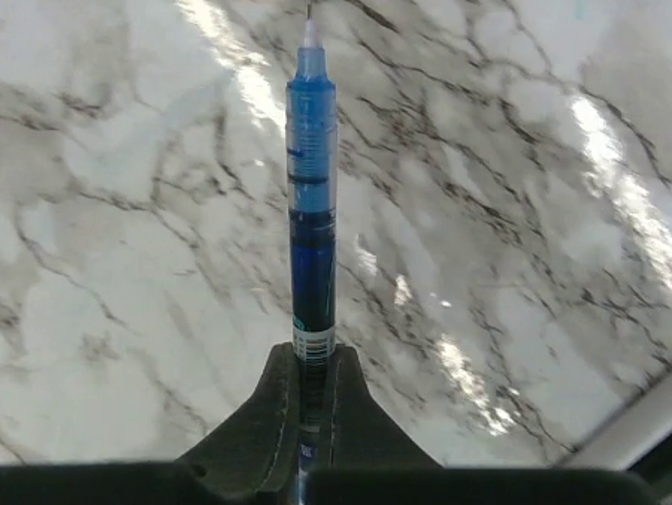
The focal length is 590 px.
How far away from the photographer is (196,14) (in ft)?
0.598

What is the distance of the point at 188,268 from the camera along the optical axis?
211mm

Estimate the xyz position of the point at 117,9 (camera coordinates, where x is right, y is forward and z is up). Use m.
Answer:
(-0.069, 0.188, 0.076)

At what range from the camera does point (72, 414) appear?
0.813 feet

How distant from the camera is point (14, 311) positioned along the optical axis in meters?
0.237

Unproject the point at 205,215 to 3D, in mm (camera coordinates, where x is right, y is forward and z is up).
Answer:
(-45, 203, 12)

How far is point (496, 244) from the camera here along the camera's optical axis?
182 millimetres

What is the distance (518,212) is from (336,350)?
7.7 cm

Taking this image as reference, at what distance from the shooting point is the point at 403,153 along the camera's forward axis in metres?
0.180

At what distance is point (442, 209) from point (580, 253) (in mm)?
44

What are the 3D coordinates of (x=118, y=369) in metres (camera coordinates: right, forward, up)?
(-0.087, 0.234, -0.047)

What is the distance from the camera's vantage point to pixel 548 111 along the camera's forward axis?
167mm

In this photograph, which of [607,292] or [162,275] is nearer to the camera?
[607,292]

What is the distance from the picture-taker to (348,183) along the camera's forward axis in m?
0.188

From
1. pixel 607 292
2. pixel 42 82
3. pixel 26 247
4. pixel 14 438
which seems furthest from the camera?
pixel 14 438

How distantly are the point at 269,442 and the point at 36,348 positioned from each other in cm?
19.3

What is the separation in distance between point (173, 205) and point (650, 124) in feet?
0.494

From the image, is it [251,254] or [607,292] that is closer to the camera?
[607,292]

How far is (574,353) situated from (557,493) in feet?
0.554

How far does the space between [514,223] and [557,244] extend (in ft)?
0.048

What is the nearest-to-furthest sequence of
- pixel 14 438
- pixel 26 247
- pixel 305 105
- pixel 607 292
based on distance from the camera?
1. pixel 305 105
2. pixel 607 292
3. pixel 26 247
4. pixel 14 438

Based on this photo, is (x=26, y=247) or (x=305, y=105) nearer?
(x=305, y=105)

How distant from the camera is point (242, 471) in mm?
73
